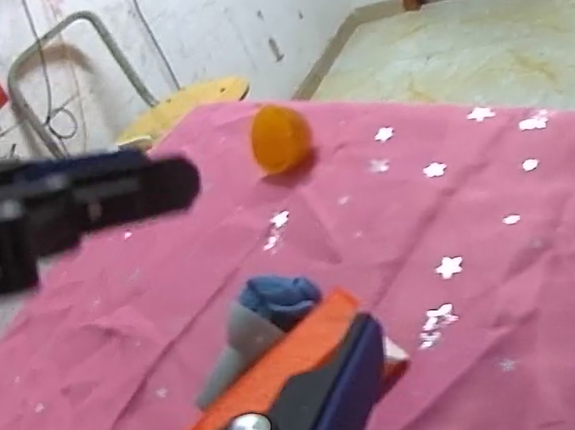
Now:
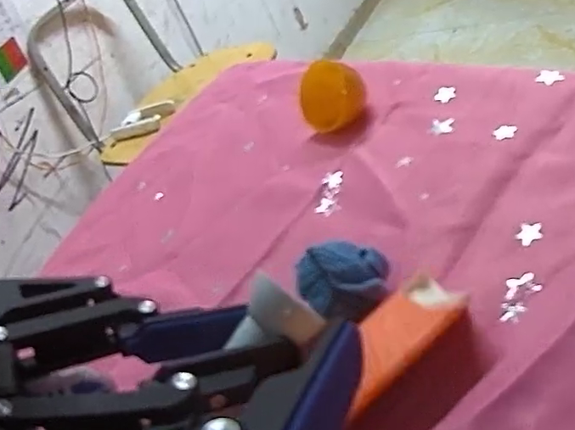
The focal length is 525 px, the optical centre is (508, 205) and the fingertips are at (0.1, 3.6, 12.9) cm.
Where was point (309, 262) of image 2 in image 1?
[250, 291]
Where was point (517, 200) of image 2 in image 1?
[441, 235]
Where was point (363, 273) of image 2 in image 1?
[296, 297]
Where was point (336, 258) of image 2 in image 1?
[272, 284]
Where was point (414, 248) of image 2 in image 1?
[346, 283]
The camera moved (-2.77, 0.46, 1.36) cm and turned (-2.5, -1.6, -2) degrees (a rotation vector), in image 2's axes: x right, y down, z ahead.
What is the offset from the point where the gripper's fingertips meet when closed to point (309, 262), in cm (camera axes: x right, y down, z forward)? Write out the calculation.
In image 1: (250, 291)
Lens distortion: too large to triangulate
Estimated depth ~ 18.3 cm
Right of the camera ~ -7.3 cm
Down from the camera ~ 2.1 cm
From the fingertips = (right, down, depth) - fingertips = (-7.3, 2.1, 18.3) - (0.1, 3.6, 12.9) = (-7.4, -1.5, 5.4) cm
Would closing now pinch that exact spot? no
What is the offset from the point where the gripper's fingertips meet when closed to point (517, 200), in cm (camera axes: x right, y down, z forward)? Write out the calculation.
In image 1: (441, 235)
Lens distortion: small
With the camera's turn undone = (441, 235) rotated by (2.5, 1.6, 2) degrees = (455, 210)
Shift in x = 455 - 517 = -62 px
Pixels from centre = 455 - 508 = -53 px
Depth = (focal length * move right - pixels from centre * move ahead) / shift = (525 * (-2.77) - (-53) * 1.36) / (-62) = (-1454.25 - (-72.08)) / (-62) = -1382.17 / (-62) = 22.3 cm
Right of the camera = (x - centre x) * depth / focal length = (517 - 508) * 22.3 / 525 = 0.4 cm
Down from the camera = (y - centre y) * depth / focal length = (200 - 205) * 22.3 / 525 = -0.2 cm
From the fingertips = (right, down, depth) - fingertips = (0.4, -0.2, 22.3) - (0.1, 3.6, 12.9) = (0.3, -3.8, 9.4) cm
Would closing now pinch that exact spot? no
